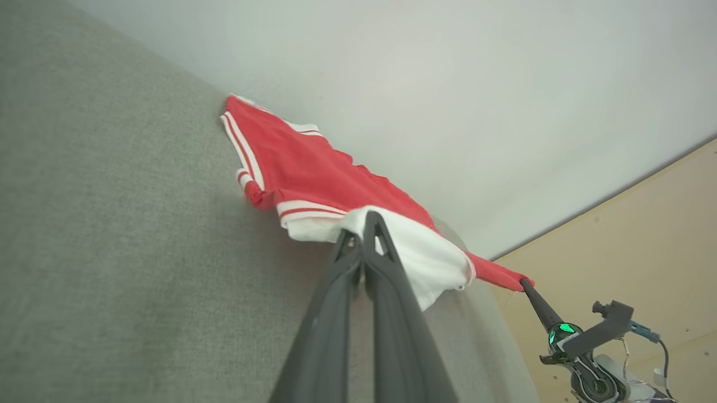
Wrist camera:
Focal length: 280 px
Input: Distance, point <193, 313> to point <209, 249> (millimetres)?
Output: ~42 mm
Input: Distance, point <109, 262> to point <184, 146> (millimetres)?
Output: ~107 mm
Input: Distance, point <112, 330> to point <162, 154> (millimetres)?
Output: ~120 mm
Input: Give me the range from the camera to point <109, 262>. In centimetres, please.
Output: ~13.9 cm
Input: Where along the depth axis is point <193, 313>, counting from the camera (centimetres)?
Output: ~15.7 cm
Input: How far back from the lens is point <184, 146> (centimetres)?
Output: ~21.6 cm
